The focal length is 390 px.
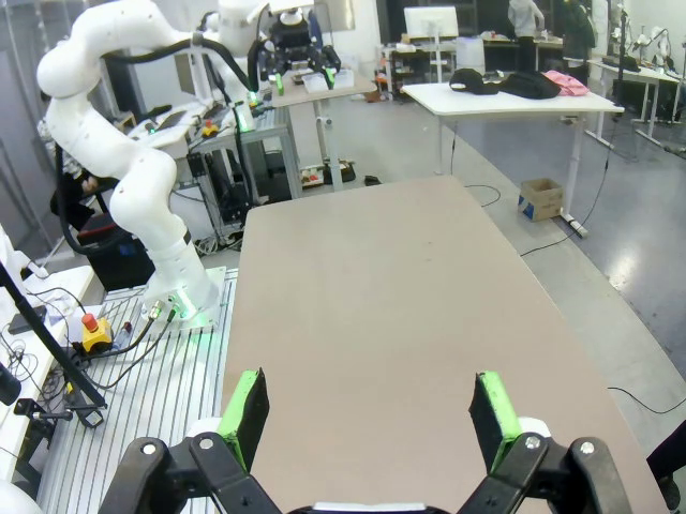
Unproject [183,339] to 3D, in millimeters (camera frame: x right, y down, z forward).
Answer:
(-395, 174, 891)

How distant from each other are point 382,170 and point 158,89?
3.376 meters

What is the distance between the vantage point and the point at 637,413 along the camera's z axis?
47.84 inches

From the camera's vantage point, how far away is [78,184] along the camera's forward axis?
254.1cm

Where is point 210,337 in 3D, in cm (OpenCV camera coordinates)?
(-32.1, 16.4, 88.8)

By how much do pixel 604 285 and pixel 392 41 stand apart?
4.580 m

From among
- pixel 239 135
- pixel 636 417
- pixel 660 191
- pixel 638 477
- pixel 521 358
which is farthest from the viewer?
pixel 660 191

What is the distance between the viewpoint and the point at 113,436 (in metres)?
0.679

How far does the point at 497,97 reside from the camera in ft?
5.725

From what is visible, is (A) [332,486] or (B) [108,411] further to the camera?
(B) [108,411]

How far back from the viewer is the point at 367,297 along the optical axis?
726mm

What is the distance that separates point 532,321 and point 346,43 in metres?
5.408

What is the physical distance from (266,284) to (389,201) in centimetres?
40.5

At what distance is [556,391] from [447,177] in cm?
72.9

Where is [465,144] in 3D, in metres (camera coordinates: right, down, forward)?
(1.215, -1.250, 3.560)

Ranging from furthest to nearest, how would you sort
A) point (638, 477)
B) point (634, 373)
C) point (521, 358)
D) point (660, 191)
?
point (660, 191) > point (634, 373) > point (521, 358) > point (638, 477)

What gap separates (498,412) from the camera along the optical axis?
0.101 metres

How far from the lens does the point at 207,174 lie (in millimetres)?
2311

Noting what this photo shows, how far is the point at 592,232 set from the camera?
2.211 metres

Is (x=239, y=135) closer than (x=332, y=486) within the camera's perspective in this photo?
No

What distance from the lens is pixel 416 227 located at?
2.911 ft

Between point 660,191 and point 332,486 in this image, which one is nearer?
point 332,486

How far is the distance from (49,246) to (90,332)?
3359 mm
